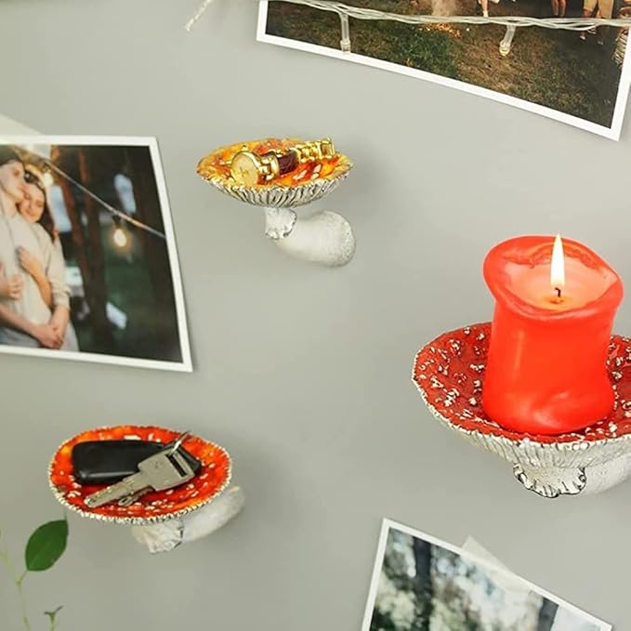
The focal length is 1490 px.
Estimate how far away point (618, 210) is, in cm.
73.8
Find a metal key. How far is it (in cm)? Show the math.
Pixel: (147, 479)
Opposite edges: (85, 504), (187, 462)
Size in the image = √((187 − 85)² + (504 − 462)²) = 110 px
Physical size ≈ 6.3 cm
Depth = focal length × physical size ÷ size in the image = 1490 × 6.3 ÷ 110 = 85.3 cm
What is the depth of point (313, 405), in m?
0.88
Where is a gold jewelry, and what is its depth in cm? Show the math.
Pixel: (276, 162)
Opposite edges: (230, 173), (333, 147)
Size in the image = √((333 − 230)² + (173 − 147)²) = 106 px
Physical size ≈ 5.3 cm
Depth = focal length × physical size ÷ size in the image = 1490 × 5.3 ÷ 106 = 74.5 cm
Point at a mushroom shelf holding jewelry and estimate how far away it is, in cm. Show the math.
Pixel: (288, 190)
Opposite edges: (229, 146), (353, 244)
Size in the image = √((353 − 229)² + (244 − 146)²) = 158 px
Physical size ≈ 8.2 cm
Depth = focal length × physical size ÷ size in the image = 1490 × 8.2 ÷ 158 = 77.3 cm
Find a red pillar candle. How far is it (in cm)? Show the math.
Pixel: (549, 335)
Opposite edges: (545, 433), (551, 238)
Size in the image = √((551 − 545)² + (433 − 238)²) = 195 px
Physical size ≈ 8.8 cm
Depth = focal length × physical size ÷ size in the image = 1490 × 8.8 ÷ 195 = 67.2 cm
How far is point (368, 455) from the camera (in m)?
0.87
